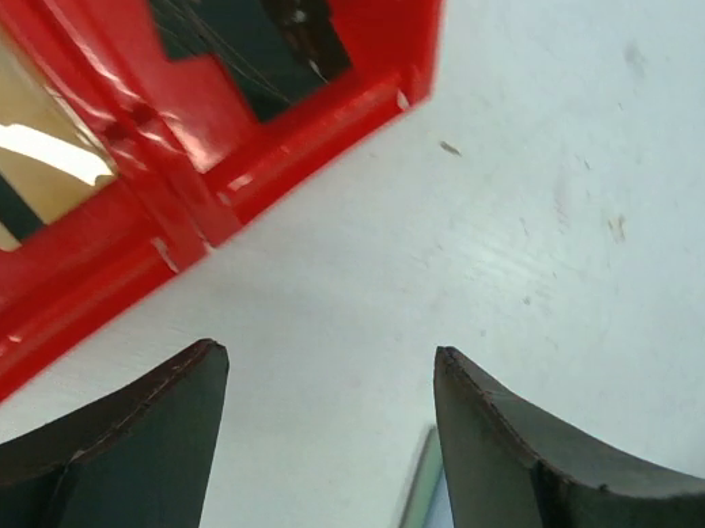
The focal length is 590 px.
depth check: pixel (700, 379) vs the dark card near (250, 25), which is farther Pixel (700, 379) is deeper.
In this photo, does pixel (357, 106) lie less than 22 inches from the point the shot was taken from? yes
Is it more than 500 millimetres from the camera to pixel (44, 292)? no
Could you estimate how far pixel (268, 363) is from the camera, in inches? Estimated at 11.4 inches.
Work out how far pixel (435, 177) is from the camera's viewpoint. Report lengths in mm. Depth: 309 millimetres.
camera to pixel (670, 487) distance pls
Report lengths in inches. Pixel (670, 487) sits about 2.4 inches away.
